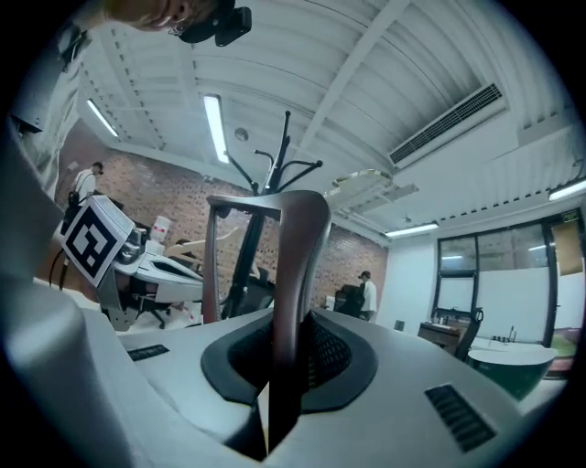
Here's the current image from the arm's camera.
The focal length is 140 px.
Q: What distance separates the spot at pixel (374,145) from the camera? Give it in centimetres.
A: Approx. 182.3 centimetres
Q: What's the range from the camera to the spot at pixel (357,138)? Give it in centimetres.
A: Approx. 183.0 centimetres
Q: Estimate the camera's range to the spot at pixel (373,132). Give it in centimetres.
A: Approx. 162.8 centimetres
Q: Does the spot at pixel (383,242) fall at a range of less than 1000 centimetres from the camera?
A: Yes
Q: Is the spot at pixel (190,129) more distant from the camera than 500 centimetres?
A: No
